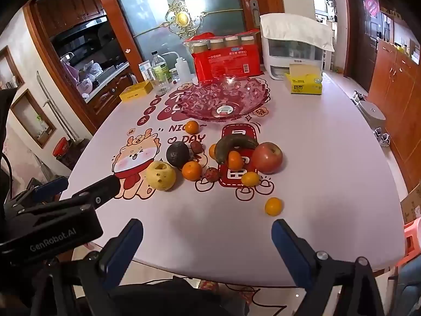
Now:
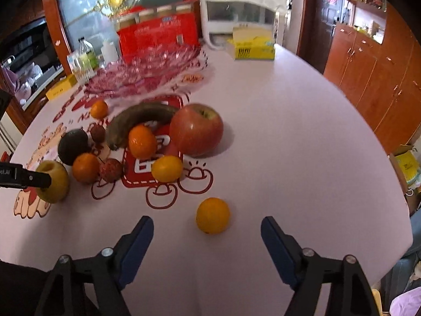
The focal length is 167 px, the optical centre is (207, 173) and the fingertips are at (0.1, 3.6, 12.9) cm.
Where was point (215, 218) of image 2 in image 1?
[274, 208]
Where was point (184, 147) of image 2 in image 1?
[260, 168]
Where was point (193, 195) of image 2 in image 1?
[263, 195]
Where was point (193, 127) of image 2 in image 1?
[267, 158]
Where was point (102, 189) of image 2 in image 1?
[204, 186]
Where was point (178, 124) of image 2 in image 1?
[258, 155]
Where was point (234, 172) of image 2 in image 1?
[286, 184]
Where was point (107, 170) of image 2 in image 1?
[212, 175]
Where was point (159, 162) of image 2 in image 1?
[246, 175]
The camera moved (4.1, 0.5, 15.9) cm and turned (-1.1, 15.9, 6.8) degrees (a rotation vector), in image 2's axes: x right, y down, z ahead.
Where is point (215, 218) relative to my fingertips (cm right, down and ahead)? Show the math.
In image 1: (274, 208)
Lens distortion: too large to triangulate
Depth by eye ~ 14.6 cm
Right of the camera ~ 0.7 cm
Down from the camera ~ 4.1 cm
Offset = (right, down, depth) - fingertips = (0.7, 4.1, 14.6) - (0.1, 3.6, 12.9) = (0.6, 0.5, 1.7) cm
If I closed now, would that point be between the fingertips? no
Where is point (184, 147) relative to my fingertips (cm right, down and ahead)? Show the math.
In image 1: (260, 168)
Lens distortion: too large to triangulate
Depth by eye ~ 18.7 cm
Right of the camera = (x - centre x) * depth / focal length = (184 - 207) * 18.7 / 167 = -2.6 cm
Down from the camera = (y - centre y) * depth / focal length = (147 - 173) * 18.7 / 167 = -2.9 cm
Offset = (right, down, depth) - fingertips = (-2.6, -2.9, 18.7) - (0.1, 3.6, 12.9) = (-2.7, -6.5, 5.8) cm
If I closed now, would that point be between the fingertips? no
